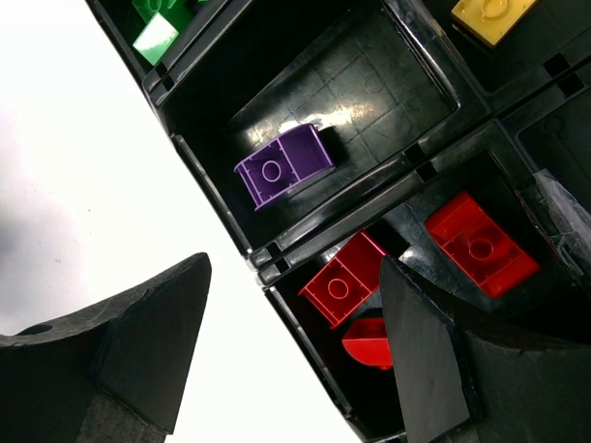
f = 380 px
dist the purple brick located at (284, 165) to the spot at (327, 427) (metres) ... 0.212
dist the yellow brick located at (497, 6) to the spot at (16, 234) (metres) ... 0.484
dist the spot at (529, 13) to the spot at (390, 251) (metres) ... 0.163
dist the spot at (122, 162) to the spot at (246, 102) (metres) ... 0.138
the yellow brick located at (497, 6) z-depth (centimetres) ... 20.6
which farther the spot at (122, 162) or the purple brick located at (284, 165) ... spot at (122, 162)
